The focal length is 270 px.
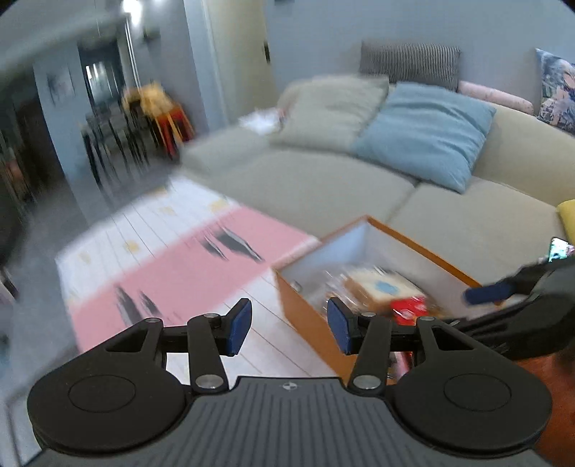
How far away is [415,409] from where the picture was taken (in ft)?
0.151

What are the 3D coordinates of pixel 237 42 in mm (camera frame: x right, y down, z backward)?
(-541, -2024, -2172)

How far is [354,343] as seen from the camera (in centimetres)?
9.9

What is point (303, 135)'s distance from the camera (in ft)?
3.450

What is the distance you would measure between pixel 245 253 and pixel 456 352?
575 millimetres

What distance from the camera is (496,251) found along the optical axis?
48.6cm

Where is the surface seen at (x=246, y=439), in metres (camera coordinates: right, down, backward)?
(-0.008, 0.039, -0.042)

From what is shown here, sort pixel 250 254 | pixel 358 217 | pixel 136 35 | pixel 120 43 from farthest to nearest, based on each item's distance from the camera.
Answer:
1. pixel 120 43
2. pixel 136 35
3. pixel 358 217
4. pixel 250 254

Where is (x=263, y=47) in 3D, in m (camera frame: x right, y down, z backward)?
(-0.287, -2.114, -2.393)

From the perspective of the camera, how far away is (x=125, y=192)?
7.445ft

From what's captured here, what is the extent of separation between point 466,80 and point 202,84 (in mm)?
2252

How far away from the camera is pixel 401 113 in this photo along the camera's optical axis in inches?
32.74

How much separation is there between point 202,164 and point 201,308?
766 millimetres

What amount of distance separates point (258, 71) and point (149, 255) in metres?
2.639

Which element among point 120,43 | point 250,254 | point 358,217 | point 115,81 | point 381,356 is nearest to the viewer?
point 381,356

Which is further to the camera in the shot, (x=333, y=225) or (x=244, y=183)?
(x=244, y=183)

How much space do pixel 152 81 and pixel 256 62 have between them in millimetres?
1512

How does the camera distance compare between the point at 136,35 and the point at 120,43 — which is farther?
the point at 120,43

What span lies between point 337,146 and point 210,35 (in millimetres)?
2102

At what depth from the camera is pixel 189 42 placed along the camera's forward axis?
1890 millimetres

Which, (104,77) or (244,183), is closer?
(244,183)

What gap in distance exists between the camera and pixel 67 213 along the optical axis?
2185mm

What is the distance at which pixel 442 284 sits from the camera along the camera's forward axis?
380 millimetres
